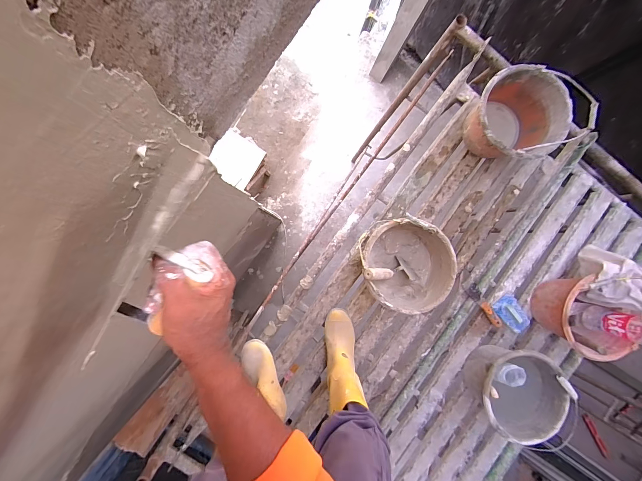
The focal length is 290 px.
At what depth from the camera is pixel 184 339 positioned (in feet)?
0.921

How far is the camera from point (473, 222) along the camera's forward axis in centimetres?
107.2

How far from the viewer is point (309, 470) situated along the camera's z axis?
0.291 metres

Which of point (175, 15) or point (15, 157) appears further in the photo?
point (175, 15)

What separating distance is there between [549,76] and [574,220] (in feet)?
1.900

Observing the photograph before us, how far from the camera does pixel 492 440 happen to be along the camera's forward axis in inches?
41.79

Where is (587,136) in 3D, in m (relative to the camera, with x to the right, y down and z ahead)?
(1.036, -0.404, 1.133)

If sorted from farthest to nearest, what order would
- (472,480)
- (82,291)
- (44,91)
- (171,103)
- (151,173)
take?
(472,480) → (82,291) → (151,173) → (171,103) → (44,91)

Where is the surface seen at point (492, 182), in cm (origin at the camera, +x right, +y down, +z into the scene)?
(63.3, -21.5, 107.6)

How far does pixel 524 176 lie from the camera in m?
1.102

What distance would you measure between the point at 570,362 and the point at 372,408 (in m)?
0.767

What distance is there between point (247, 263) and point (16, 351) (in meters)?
2.417

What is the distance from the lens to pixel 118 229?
30.0 cm

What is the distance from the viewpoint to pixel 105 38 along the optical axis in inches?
6.40

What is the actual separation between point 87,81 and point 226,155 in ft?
6.978

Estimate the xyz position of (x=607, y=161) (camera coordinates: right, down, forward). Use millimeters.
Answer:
(1178, -327, 1199)

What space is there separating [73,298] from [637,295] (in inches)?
53.01

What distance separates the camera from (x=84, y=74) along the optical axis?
16.4cm

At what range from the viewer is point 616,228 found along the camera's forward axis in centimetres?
118.5

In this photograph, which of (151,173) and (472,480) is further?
(472,480)

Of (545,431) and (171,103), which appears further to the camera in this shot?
(545,431)

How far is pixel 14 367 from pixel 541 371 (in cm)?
122.6

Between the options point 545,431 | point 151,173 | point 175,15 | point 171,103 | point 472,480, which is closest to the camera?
point 175,15
